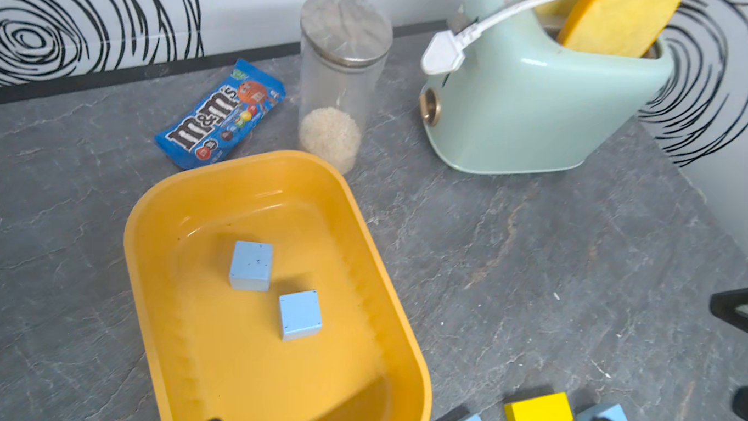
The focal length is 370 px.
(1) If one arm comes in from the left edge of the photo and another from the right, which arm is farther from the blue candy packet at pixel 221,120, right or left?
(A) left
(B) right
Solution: B
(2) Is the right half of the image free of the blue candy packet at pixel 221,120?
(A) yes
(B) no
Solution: A
